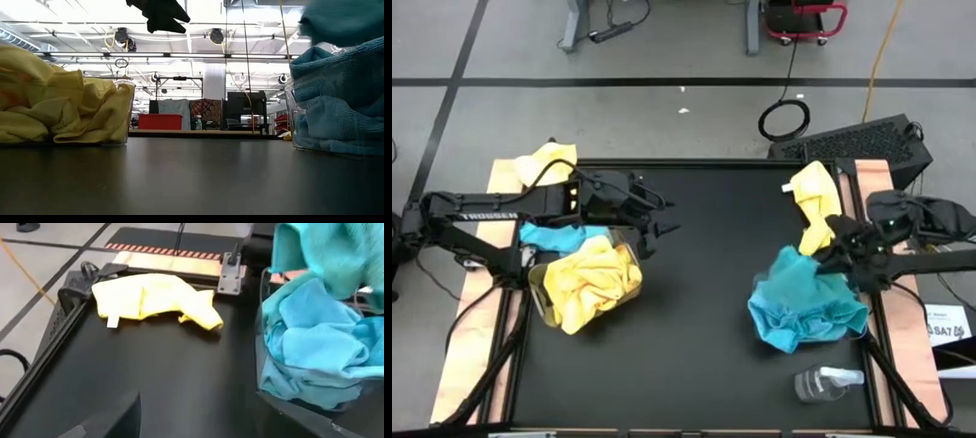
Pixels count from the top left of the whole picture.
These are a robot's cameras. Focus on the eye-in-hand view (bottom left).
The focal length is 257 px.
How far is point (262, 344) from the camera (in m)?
0.410
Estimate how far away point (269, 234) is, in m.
0.474
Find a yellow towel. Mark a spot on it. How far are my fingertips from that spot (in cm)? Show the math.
Where the fingertips would meet: at (198, 407), depth ≈ 11.0 cm
Yellow towel: at (157, 298), depth ≈ 54.8 cm
Forward = object depth − fingertip depth = 54.8 − 11.0 = 43.8 cm
Right of the fingertips ≈ -4.8 cm
Down from the fingertips ≈ -16.0 cm
Distance = √(forward² + right² + down²) = √(43.8² + (-4.8)² + (-16.0)²) = 46.9 cm
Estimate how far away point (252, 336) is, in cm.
51.1
